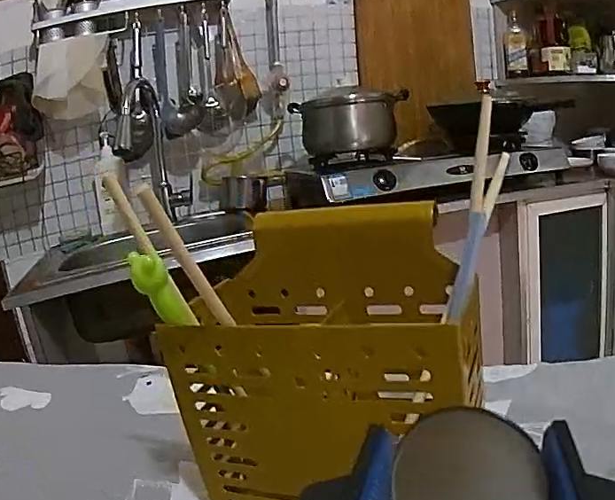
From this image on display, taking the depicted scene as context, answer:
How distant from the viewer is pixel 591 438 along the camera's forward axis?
0.972 ft

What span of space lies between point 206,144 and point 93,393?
1.177 metres

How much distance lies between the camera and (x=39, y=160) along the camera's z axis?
147.7 cm

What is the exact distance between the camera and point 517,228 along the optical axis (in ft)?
4.280

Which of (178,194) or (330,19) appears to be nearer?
(178,194)

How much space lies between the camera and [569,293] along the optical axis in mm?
1397

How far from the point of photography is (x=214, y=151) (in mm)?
1590

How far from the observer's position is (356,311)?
0.306 meters

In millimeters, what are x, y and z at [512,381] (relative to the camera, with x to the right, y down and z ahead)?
(153, 100, 384)

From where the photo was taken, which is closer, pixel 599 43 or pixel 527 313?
pixel 527 313

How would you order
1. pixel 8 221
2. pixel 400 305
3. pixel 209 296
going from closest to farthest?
pixel 209 296 < pixel 400 305 < pixel 8 221

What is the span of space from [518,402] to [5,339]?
5.401ft

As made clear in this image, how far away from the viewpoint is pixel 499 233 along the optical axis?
135.4cm

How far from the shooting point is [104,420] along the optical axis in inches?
17.17

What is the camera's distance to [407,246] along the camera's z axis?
286 millimetres

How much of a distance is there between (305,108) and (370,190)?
0.995 feet

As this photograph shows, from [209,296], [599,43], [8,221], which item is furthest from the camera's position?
[599,43]

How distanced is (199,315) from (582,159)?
5.349 feet

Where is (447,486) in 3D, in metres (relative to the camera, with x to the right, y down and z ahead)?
(0.030, 0.053, 0.112)

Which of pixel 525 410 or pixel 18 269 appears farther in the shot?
pixel 18 269

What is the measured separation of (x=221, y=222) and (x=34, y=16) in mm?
866

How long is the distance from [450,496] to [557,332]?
147.7 cm

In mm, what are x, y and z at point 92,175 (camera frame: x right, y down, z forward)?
(-654, -223, 1540)
